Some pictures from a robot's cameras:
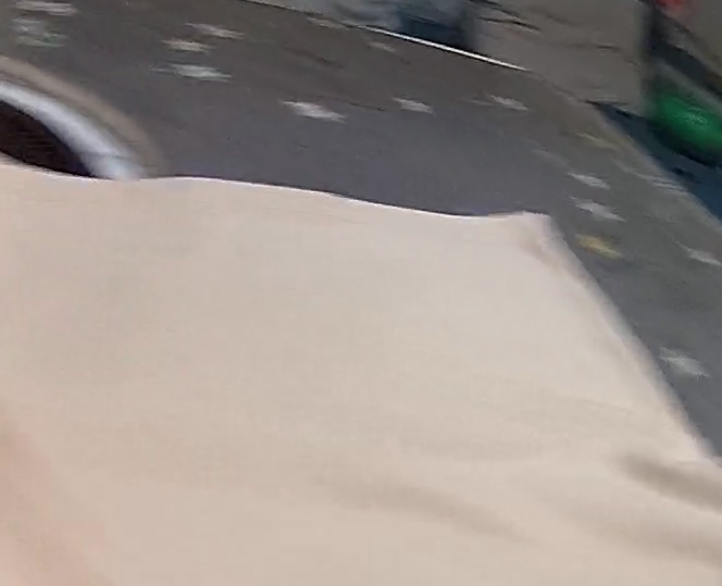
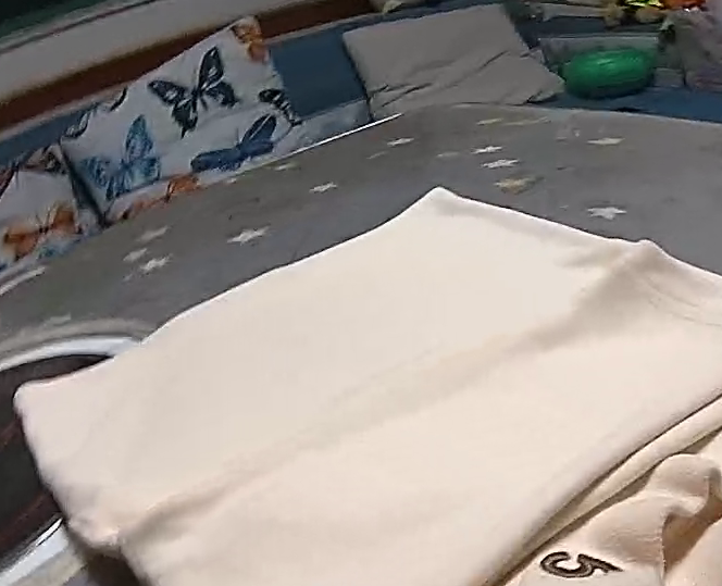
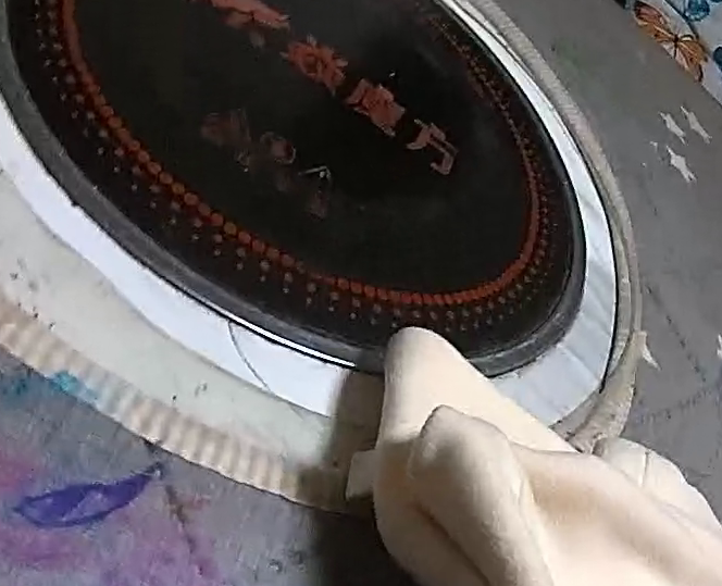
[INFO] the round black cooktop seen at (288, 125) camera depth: 0.246 metres.
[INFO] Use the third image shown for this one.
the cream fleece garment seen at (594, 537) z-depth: 0.177 metres.
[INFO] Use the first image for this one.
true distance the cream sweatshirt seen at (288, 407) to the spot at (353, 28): 0.500 metres.
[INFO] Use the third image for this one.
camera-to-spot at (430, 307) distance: 0.236 metres.
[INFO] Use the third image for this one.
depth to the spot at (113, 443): 0.151 metres.
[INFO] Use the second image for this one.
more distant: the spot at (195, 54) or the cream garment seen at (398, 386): The spot at (195, 54).
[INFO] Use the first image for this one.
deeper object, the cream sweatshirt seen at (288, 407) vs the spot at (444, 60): The spot at (444, 60).
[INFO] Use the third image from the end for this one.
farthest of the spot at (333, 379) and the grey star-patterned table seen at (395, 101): The grey star-patterned table seen at (395, 101).
